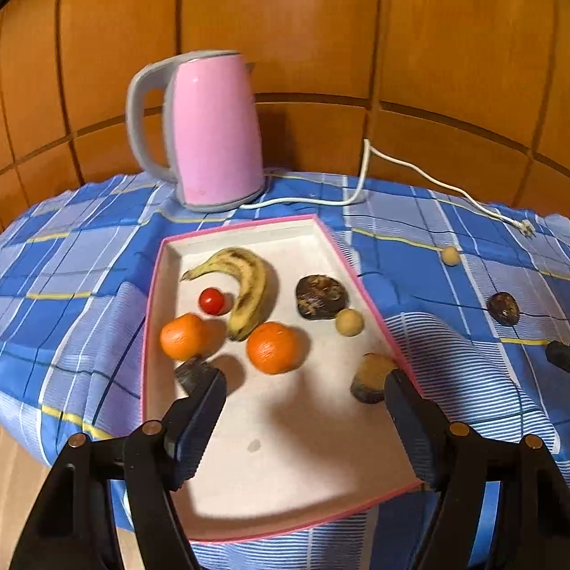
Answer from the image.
<question>Can I get the width of the small yellow-green fruit seen at (348, 322), in inches?</question>
<answer>1.0</answer>
<question>Could a parallel gripper set to 1 in close around the dark wrinkled fruit seen at (320, 295)?</question>
<answer>Nope</answer>
<question>Let me know the depth of the banana seen at (240, 263). (Unit: inches)</question>
<answer>10.5</answer>
<question>Which is the far one, the small yellow-green fruit seen at (348, 322) or the pink electric kettle seen at (212, 138)?</question>
<answer>pink electric kettle</answer>
